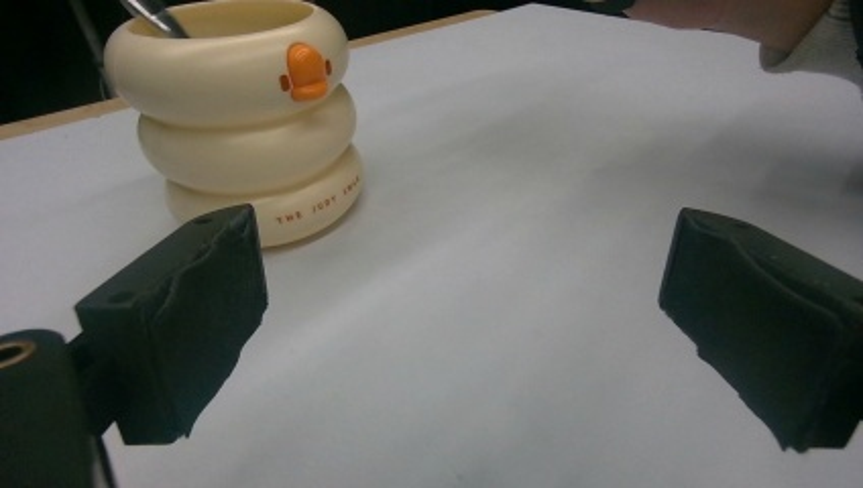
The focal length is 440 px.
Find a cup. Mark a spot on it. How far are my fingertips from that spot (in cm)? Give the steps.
Where the fingertips would meet: at (471, 252), depth ≈ 11.2 cm
Cup: at (235, 90), depth ≈ 17.0 cm
Ahead = object depth - fingertip depth = 17.0 - 11.2 = 5.8 cm
Right of the fingertips ≈ -8.6 cm
Down from the fingertips ≈ -6.2 cm
Straight-line distance = √(ahead² + right² + down²) = √(5.8² + (-8.6)² + (-6.2)²) = 12.1 cm
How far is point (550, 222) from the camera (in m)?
0.24
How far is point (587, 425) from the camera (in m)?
0.15
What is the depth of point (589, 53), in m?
0.49
